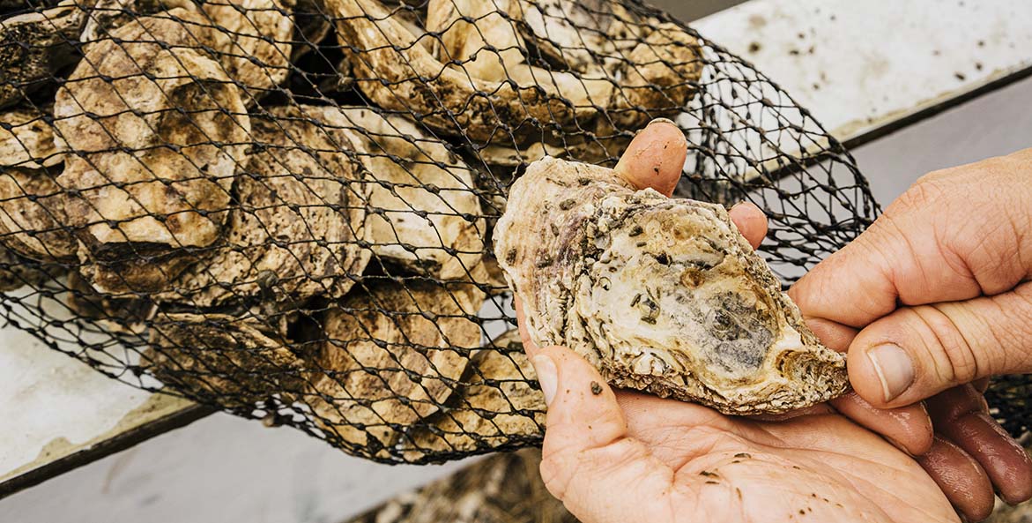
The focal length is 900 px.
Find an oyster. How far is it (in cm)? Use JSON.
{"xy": [658, 295], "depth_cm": 23.7}
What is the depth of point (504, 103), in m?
0.303
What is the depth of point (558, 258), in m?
0.250
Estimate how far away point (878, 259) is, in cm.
24.9
